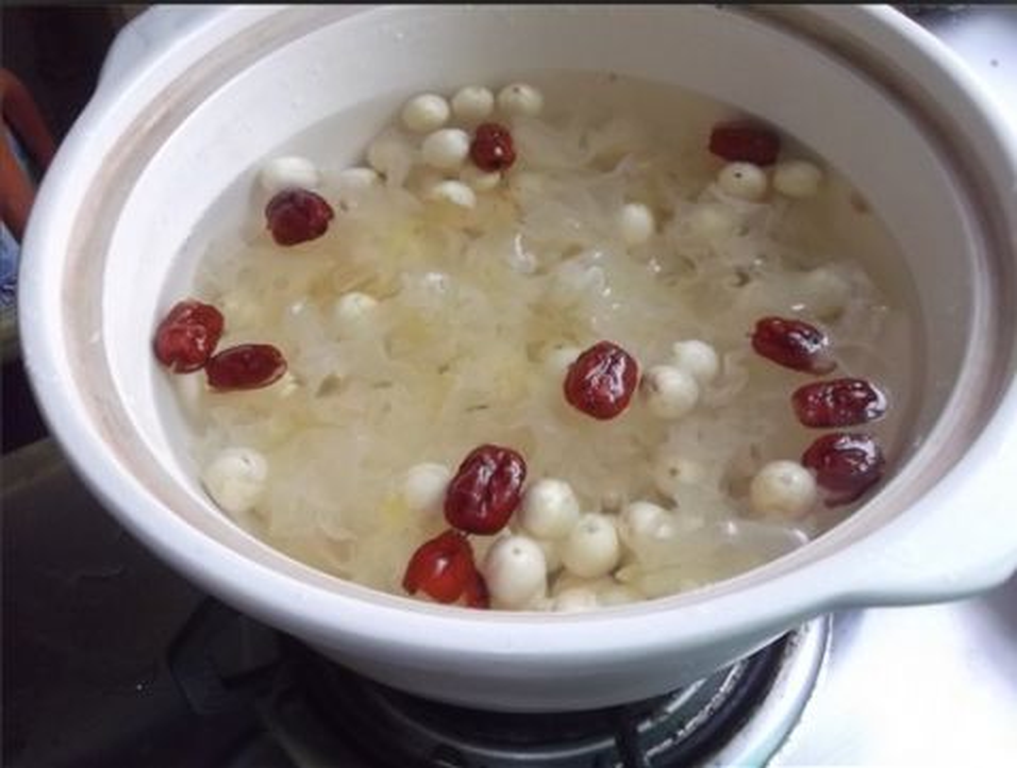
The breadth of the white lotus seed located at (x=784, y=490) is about 1.7cm.
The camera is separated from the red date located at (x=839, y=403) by 53.4cm.
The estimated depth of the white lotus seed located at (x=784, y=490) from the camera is 51.4cm.
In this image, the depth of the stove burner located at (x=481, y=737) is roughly 53.4cm.
